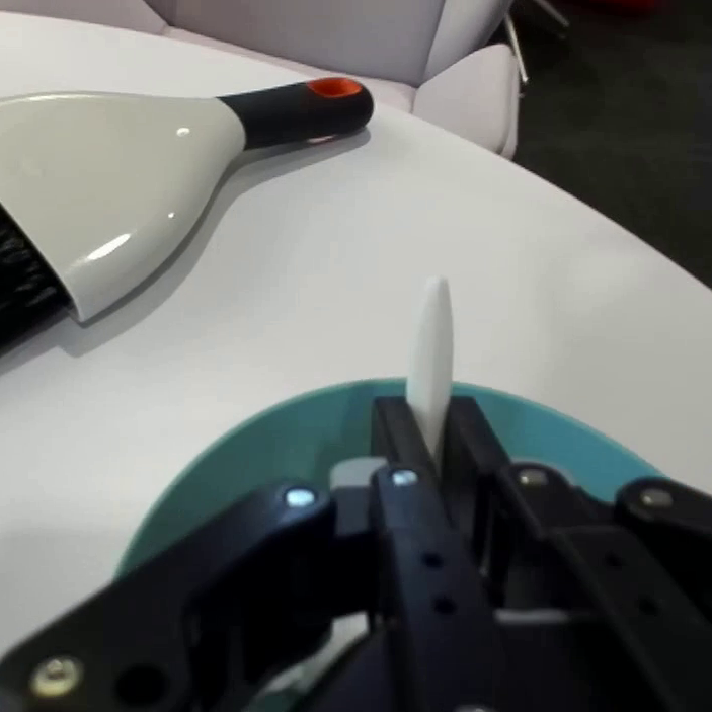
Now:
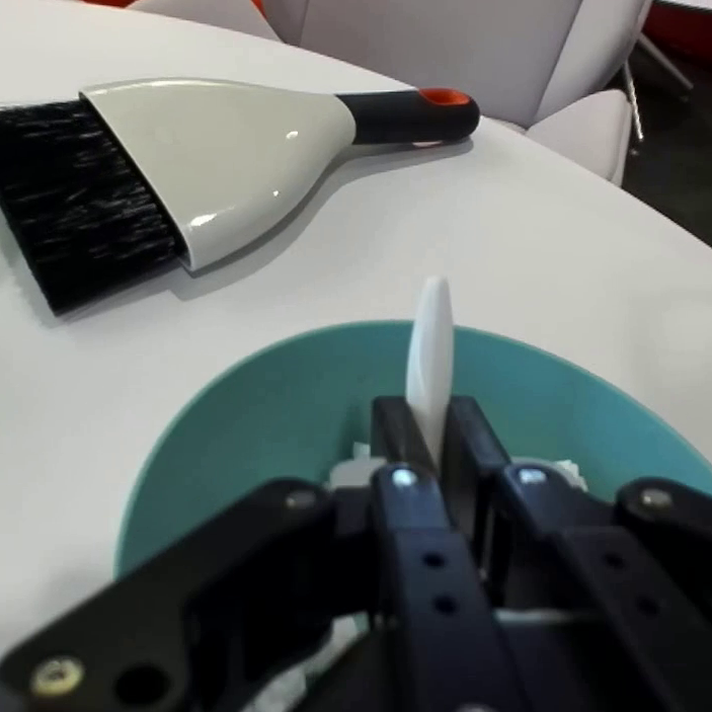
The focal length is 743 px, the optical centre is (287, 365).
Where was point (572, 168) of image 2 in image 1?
[474, 150]
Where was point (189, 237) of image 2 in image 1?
[73, 285]
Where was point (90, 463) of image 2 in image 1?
out of view
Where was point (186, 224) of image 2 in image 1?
[68, 269]
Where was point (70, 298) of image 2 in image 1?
out of view
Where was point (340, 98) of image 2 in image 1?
[224, 101]
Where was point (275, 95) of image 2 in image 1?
[153, 104]
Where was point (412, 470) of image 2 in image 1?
on the gripper
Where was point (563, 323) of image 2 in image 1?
[485, 326]
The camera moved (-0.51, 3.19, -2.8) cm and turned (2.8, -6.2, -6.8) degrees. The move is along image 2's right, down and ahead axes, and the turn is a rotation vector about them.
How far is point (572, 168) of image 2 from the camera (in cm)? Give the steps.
In image 1: (474, 150)
Lens distortion: small
With the camera's turn undone = (474, 150) rotated by (-2.8, 6.2, 6.8) degrees = (582, 211)
Disparity in y = 211 - 168 = 43 px
Pixels from centre = 211 - 365 = -154 px
Depth = (focal length * move down - pixels from centre * move ahead) / disparity = (743 * 3.19 - (-154) * (-2.8)) / 43 = (2370.17 - 431.2) / 43 = 1938.97 / 43 = 45.1 cm
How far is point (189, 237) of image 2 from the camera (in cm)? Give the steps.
In image 1: (73, 285)
Lens distortion: small
With the camera's turn undone = (73, 285) rotated by (-2.8, 6.2, 6.8) degrees = (167, 304)
Disparity in y = 304 - 237 = 67 px
Pixels from centre = 304 - 365 = -61 px
Depth = (focal length * move down - pixels from centre * move ahead) / disparity = (743 * 3.19 - (-61) * (-2.8)) / 67 = (2370.17 - 170.8) / 67 = 2199.37 / 67 = 32.8 cm
